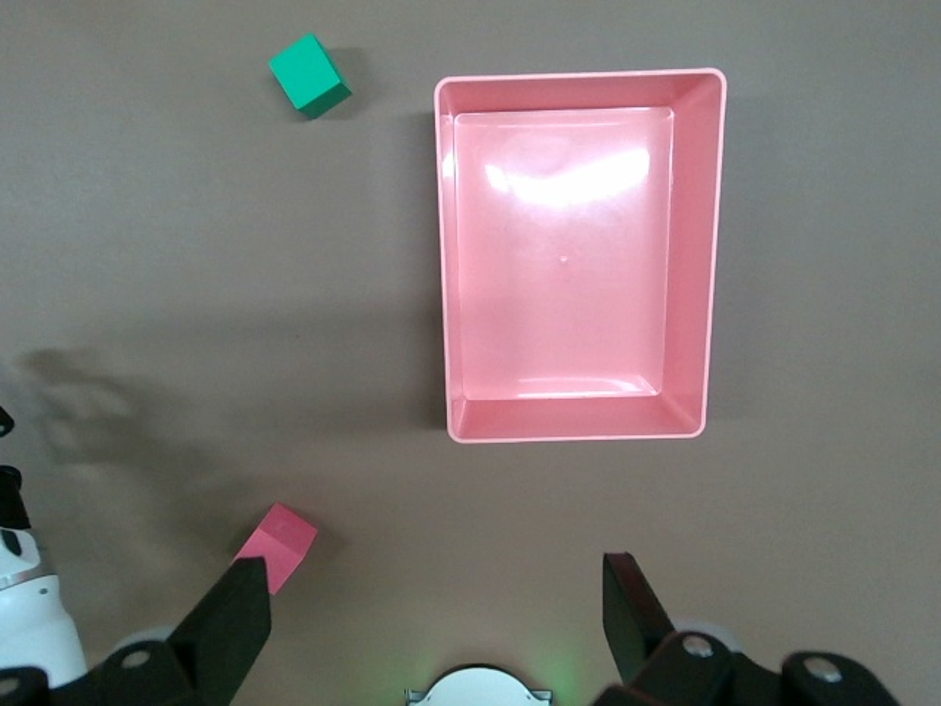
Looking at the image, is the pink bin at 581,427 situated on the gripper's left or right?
Right, that's it.
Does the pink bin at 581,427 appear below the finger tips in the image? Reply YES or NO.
NO.
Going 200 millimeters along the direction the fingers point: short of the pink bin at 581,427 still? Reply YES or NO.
YES
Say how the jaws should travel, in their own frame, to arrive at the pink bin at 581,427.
It's 119 millimeters to the right, 55 millimeters down and 385 millimeters forward in the gripper's frame.
